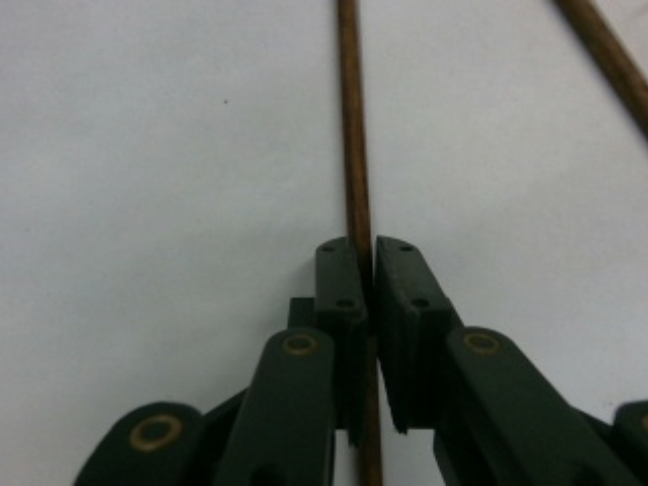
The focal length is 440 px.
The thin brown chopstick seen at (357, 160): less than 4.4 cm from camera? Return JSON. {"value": false}
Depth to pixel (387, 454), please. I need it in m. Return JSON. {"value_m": 0.102}
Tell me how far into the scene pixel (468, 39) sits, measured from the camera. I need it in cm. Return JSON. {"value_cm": 11.3}
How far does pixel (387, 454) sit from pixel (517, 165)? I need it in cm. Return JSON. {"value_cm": 8.1}
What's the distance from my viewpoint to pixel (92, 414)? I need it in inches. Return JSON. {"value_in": 4.1}
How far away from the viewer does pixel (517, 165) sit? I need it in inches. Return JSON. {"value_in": 4.6}
